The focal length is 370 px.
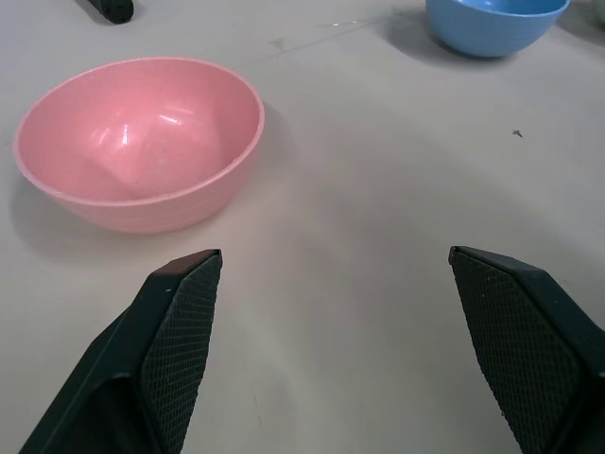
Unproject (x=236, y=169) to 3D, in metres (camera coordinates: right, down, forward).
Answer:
(-0.035, -0.031, 0.197)

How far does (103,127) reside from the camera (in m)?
0.261

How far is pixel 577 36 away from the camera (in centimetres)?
41.5

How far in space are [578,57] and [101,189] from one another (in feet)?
1.556

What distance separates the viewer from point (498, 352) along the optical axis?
0.079 m

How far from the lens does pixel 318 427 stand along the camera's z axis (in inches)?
6.68

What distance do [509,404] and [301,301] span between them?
0.140 meters

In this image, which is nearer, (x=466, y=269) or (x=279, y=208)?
(x=466, y=269)

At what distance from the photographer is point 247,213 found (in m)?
0.248

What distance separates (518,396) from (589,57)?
46.4 cm

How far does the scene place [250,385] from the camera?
0.179 m

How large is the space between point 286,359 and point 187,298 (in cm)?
12.4

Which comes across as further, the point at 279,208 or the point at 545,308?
the point at 279,208

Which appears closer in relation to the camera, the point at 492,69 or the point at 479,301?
the point at 479,301

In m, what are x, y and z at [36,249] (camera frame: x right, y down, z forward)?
(-0.164, 0.012, 0.225)

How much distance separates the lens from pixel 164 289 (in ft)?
0.235

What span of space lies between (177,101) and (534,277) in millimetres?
265

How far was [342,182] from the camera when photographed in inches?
10.60

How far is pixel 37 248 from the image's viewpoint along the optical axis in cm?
22.6

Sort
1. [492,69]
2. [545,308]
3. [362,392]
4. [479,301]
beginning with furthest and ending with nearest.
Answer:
1. [492,69]
2. [362,392]
3. [479,301]
4. [545,308]

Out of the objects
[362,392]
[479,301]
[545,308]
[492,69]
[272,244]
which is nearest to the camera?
[545,308]

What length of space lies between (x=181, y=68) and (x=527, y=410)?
0.888 feet

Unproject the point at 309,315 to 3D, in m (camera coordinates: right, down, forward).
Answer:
(0.003, 0.047, 0.202)
